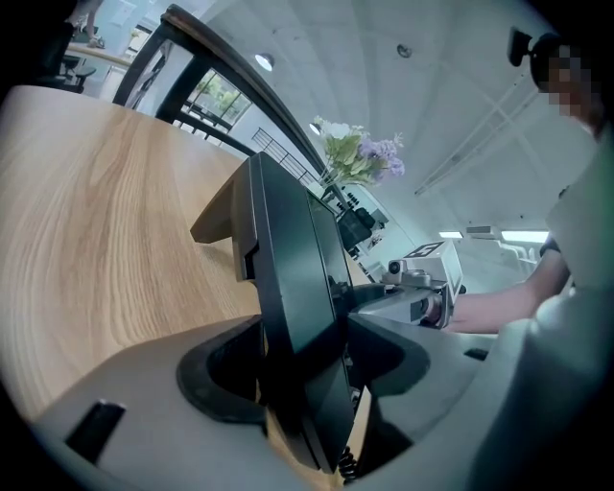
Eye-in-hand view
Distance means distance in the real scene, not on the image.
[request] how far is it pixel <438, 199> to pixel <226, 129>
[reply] about 7.19 m
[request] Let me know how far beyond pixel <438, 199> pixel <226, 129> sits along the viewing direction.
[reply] about 0.74 m
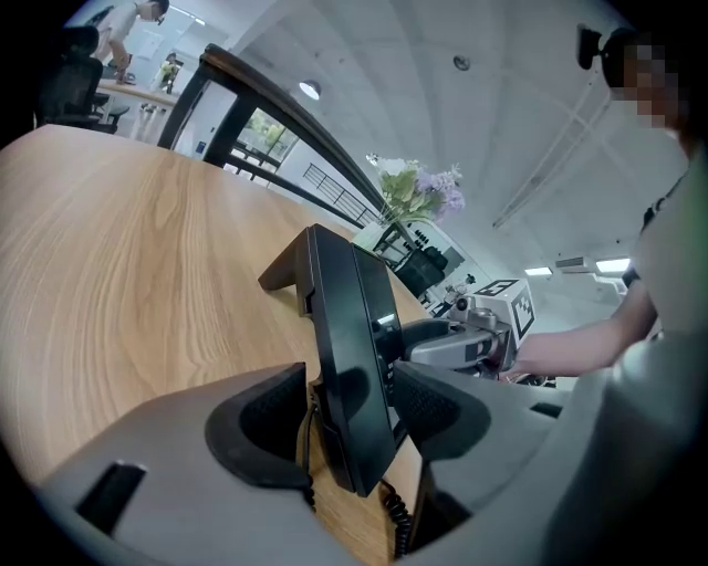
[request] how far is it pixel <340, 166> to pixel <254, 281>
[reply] about 0.66 m
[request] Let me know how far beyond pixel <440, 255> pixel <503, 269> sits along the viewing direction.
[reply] about 1.89 m
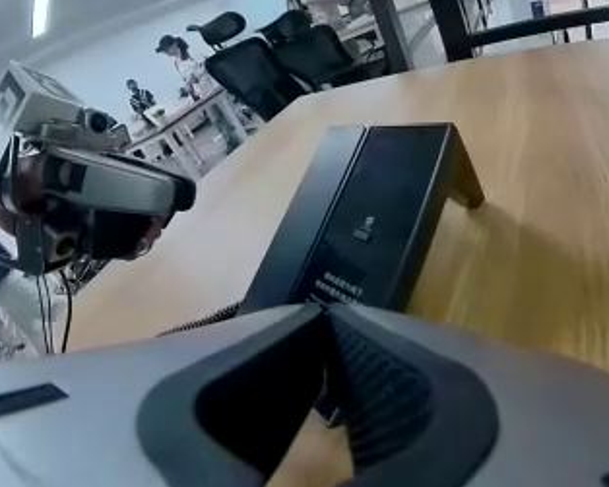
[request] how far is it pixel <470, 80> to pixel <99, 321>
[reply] about 0.69 m
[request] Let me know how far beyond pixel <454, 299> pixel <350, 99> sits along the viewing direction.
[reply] about 0.37 m
